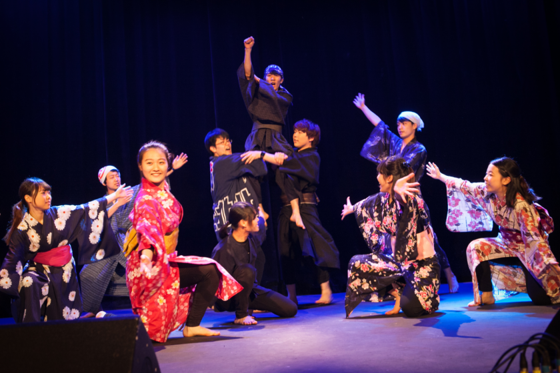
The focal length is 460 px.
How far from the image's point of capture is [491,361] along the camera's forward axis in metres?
1.69

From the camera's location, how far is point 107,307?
429cm

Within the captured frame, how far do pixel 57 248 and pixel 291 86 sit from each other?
2.66 m

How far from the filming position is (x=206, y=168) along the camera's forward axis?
179 inches

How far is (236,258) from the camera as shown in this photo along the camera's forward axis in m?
3.10

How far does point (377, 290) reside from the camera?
9.67 feet

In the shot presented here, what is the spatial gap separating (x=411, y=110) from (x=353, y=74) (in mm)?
683

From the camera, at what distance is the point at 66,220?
10.8ft

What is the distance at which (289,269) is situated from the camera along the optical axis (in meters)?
3.70

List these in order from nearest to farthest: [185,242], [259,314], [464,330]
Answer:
1. [464,330]
2. [259,314]
3. [185,242]

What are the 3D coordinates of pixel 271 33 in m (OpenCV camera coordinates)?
(-0.09, -1.53, 4.62)

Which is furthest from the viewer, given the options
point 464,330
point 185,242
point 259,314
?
point 185,242

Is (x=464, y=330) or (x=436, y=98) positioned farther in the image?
(x=436, y=98)

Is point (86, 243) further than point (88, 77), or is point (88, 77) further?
point (88, 77)

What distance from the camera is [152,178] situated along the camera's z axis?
99.5 inches

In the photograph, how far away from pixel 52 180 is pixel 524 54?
15.6 feet

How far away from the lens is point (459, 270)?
4.52m

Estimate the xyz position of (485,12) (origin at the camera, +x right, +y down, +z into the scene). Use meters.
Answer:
(2.07, -1.75, 4.66)

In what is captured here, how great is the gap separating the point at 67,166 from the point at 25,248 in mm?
1507

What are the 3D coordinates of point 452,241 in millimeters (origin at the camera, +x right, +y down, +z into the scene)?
(1692, 540, 4551)

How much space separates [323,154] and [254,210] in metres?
1.65

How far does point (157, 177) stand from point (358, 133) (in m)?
2.64

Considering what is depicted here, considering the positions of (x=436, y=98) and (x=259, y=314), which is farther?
(x=436, y=98)
